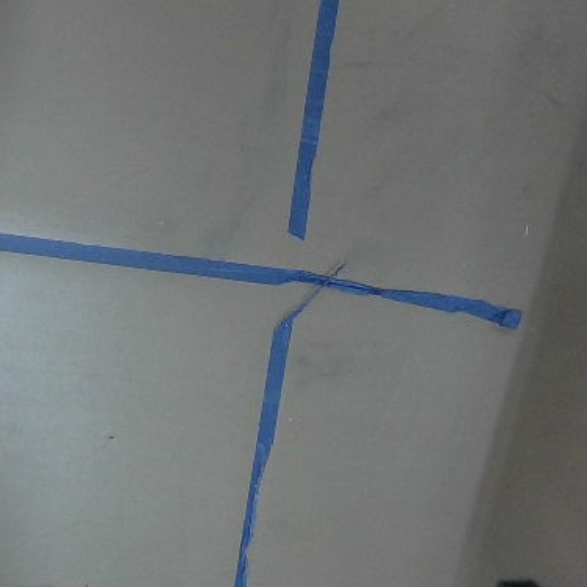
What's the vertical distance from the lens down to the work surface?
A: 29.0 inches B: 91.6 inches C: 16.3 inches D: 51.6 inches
C
